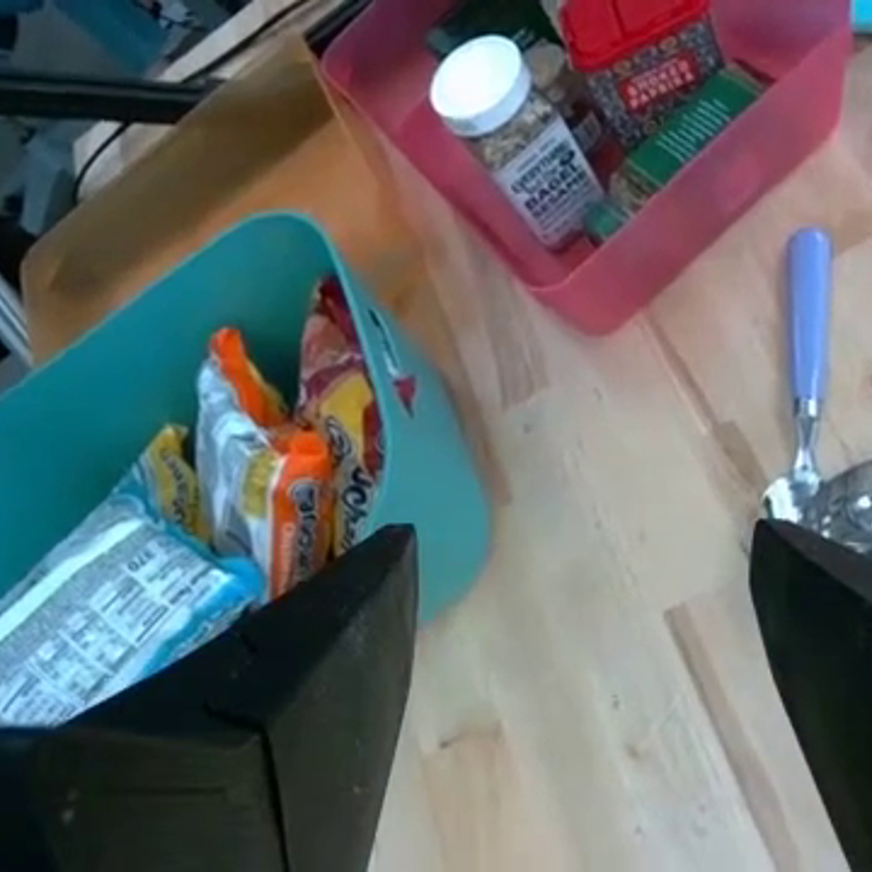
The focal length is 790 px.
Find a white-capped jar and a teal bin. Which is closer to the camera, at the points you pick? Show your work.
White-capped jar: at (500, 117), depth ≈ 34.0 cm
Teal bin: at (27, 468), depth ≈ 42.4 cm
Compare the depths: 34.0 < 42.4
Answer: white-capped jar
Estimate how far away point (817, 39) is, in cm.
35.0
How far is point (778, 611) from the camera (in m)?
0.109
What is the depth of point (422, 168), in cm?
40.4
